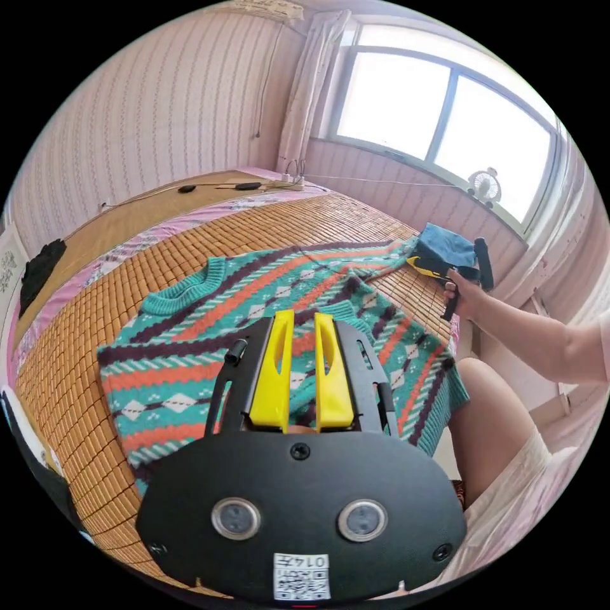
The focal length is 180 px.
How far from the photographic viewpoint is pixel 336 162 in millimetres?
1419

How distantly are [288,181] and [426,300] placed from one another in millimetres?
1082

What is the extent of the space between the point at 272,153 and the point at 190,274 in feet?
6.588

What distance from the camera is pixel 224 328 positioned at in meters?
0.313

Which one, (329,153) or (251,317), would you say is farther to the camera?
(329,153)

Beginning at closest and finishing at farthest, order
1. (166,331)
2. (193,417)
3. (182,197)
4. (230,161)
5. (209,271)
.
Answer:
(193,417)
(166,331)
(209,271)
(182,197)
(230,161)

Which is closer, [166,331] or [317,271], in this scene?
[166,331]

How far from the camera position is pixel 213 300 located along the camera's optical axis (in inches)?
13.53

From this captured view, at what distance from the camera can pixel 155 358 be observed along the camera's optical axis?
24.0 cm

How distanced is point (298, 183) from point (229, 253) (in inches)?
33.60

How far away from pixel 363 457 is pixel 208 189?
1.342 m

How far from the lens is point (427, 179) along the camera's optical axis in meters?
1.069

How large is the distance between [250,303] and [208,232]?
393 mm

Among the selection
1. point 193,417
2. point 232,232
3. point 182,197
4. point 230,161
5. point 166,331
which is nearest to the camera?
point 193,417

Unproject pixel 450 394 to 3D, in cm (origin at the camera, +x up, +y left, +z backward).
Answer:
(-18.7, -32.0, -29.7)

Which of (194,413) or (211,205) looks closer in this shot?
(194,413)

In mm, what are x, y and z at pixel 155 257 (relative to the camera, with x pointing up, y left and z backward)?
(168, 476, -426)

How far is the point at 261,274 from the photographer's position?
414 millimetres

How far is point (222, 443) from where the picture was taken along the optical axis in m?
0.045

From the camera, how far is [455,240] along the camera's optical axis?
1.944ft

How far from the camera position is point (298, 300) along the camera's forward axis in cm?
37.6

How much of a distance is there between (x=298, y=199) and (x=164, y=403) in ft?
3.305

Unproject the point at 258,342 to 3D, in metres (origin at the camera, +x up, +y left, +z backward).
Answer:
(-0.017, 0.026, -0.094)
